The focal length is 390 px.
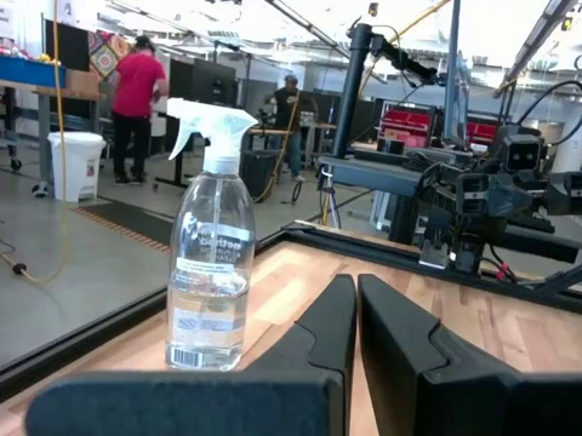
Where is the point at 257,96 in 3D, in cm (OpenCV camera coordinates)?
(-44.7, -166.9, 544.7)

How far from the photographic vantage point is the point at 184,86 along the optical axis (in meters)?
4.492

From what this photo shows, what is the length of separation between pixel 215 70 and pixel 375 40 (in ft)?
12.246

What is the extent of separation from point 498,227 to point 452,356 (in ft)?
2.346

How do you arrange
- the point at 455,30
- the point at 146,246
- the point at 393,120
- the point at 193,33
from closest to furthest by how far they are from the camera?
the point at 455,30 < the point at 146,246 < the point at 393,120 < the point at 193,33

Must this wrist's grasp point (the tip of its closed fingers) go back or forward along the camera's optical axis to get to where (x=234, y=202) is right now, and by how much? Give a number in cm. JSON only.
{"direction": "forward", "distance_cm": 26.4}

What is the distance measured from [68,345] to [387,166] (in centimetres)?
99.6

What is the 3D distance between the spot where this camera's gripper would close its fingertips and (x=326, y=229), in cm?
79.9

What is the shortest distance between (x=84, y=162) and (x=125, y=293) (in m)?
1.997

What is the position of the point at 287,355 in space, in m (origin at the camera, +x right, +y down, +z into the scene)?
(0.000, 0.022, 0.062)

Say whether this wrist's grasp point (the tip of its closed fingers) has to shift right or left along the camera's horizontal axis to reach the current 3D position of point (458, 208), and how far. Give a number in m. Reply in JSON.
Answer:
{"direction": "right", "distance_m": 0.229}

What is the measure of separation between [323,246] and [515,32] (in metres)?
5.010

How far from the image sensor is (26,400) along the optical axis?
333mm

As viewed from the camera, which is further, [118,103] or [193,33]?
[193,33]

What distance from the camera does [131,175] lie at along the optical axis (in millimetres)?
4850

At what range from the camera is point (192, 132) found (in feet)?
1.181

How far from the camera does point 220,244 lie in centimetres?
36.2

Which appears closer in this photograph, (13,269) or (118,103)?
(13,269)

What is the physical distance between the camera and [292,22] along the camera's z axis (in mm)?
5305

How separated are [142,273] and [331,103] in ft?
12.351

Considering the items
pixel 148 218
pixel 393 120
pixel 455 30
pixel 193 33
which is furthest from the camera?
pixel 193 33

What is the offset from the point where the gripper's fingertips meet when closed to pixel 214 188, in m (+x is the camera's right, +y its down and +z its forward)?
(-0.087, -0.047, 0.253)

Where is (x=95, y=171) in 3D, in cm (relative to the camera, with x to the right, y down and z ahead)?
(-186.0, -44.4, 388.8)

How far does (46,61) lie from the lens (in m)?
3.835

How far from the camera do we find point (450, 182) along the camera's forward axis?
828 millimetres

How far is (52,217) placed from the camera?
338.2 cm
